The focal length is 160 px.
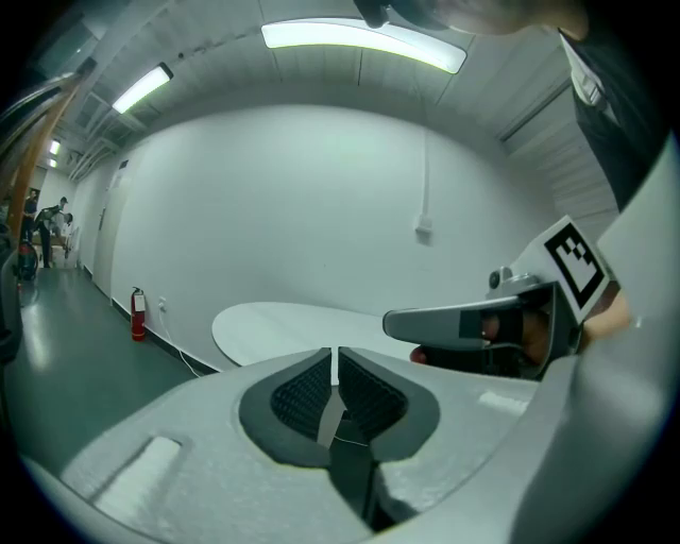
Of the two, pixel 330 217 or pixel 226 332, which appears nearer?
pixel 226 332

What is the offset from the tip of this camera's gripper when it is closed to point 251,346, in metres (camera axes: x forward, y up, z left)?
(0.206, -0.121, 0.206)

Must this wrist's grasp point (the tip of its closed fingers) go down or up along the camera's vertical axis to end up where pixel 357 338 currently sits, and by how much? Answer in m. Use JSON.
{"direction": "down", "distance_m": 0.179}

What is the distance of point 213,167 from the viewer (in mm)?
914

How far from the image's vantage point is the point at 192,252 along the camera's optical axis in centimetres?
90.5

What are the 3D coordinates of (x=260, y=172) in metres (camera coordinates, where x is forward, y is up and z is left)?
(0.912, 0.650, 0.520)

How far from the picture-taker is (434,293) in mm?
897

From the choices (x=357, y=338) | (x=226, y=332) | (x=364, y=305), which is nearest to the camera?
(x=226, y=332)

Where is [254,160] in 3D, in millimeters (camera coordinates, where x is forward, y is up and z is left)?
(914, 760, 587)

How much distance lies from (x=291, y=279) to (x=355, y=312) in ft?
1.339

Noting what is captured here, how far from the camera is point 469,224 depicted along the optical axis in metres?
0.912

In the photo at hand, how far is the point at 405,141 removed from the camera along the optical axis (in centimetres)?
91.6

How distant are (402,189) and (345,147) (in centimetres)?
47.0

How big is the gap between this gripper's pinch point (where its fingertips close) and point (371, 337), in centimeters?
48.9

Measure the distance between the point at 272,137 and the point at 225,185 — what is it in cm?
48.2

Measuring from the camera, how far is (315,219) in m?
0.904

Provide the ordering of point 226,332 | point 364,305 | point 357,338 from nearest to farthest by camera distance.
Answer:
point 226,332 < point 357,338 < point 364,305

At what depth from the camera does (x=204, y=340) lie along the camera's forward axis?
894mm

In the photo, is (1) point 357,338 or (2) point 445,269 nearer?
(1) point 357,338

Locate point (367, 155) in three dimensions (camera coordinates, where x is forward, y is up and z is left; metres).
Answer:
(0.912, 0.750, -0.185)

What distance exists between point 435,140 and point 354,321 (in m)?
1.414

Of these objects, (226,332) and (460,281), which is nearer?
(226,332)

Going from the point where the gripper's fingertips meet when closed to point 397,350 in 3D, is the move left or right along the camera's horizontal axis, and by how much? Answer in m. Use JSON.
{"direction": "right", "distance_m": 0.179}

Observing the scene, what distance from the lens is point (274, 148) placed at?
915mm

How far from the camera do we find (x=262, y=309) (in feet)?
1.917

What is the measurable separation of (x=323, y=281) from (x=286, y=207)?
1.628 ft

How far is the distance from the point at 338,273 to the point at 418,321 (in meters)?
0.789
